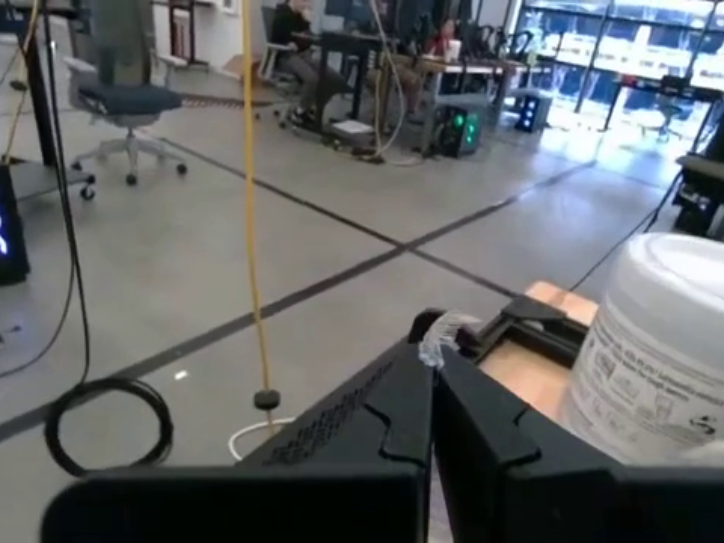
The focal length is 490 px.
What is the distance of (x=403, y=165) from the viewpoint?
4.100 m

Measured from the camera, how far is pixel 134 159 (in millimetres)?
3141

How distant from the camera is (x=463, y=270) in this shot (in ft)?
8.327

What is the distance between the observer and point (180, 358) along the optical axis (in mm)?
1692

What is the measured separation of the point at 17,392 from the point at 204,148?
2677 mm

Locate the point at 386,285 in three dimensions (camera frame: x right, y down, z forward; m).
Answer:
(0.120, 0.068, 2.307)

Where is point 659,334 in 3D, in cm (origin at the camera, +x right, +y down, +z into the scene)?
(14.2, 3.0, 22.6)

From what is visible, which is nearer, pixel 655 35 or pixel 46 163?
pixel 46 163

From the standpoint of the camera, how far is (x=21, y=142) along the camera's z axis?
2791mm

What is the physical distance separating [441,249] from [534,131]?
3330 mm

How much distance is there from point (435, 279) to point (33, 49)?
7.068ft

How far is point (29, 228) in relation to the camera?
2.357m

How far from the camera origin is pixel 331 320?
199.7 centimetres

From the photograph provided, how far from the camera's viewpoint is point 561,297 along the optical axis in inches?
25.19

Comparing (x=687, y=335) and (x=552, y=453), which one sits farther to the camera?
(x=687, y=335)

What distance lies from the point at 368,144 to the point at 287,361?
2870 mm
